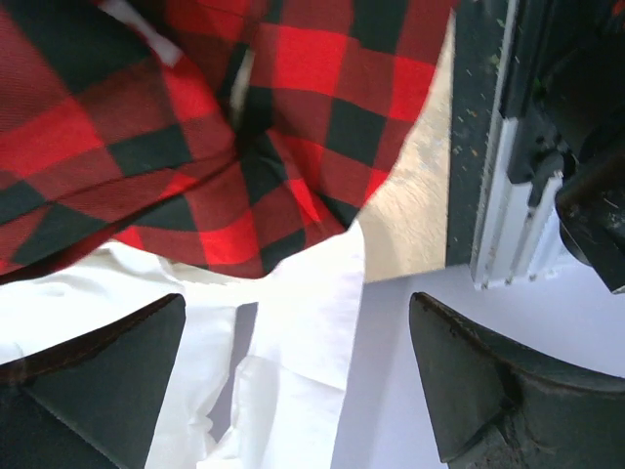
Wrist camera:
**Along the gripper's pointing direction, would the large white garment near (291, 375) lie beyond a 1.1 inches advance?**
Yep.

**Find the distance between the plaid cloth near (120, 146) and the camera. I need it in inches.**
6.9 inches.

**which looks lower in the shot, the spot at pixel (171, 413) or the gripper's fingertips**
The spot at pixel (171, 413).

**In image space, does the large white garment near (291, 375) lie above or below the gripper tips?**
Below.

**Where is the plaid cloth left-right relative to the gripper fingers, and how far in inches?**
Left: 3.2 inches.

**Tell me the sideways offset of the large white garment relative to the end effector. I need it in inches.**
Left: 0.6 inches.

